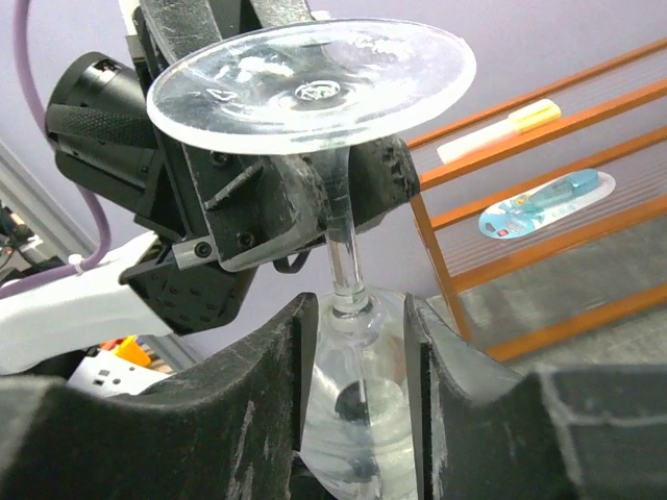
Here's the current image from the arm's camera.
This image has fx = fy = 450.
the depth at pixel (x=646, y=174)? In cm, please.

Roughly 49.4 cm from the viewpoint.

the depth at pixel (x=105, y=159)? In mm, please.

243 mm.

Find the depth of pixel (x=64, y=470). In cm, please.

Somewhere near 3.6 cm.

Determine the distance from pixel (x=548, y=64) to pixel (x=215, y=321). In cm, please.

I get 49.5 cm.

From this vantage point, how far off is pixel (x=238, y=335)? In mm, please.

Maybe 775 mm.

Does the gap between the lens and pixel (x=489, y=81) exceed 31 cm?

Yep

